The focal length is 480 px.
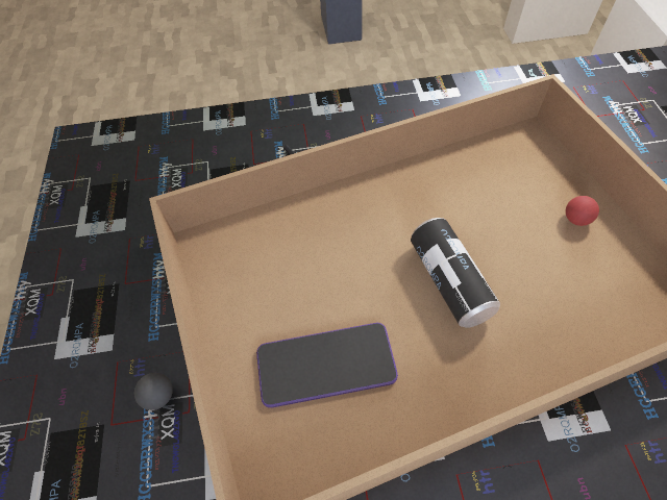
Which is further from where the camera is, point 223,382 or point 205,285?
point 205,285

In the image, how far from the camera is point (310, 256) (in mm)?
632

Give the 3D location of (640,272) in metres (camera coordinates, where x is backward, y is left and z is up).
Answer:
(-0.600, -0.387, -0.028)

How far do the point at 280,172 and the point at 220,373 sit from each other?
0.892 ft

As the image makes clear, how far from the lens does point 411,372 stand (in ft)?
1.781

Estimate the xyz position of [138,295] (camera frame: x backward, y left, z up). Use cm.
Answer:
(-61.4, 25.2, -5.9)

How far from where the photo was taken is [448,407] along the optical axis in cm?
52.0

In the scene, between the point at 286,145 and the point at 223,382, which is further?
the point at 286,145

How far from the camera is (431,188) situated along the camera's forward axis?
2.253ft

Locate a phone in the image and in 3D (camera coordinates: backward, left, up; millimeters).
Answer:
(325, 365), at (-543, 9, -132)

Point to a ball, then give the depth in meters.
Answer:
(582, 210), 0.613 meters

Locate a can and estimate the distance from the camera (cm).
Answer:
(454, 273), 55.2 cm

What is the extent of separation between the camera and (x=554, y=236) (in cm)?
63.3

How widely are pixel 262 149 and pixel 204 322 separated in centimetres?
29.8

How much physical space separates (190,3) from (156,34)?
0.966ft

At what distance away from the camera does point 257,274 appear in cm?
62.0

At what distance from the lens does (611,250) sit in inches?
24.36

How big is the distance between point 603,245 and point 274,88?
1.758m

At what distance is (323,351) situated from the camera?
552mm

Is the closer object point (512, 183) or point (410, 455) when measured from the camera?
point (410, 455)
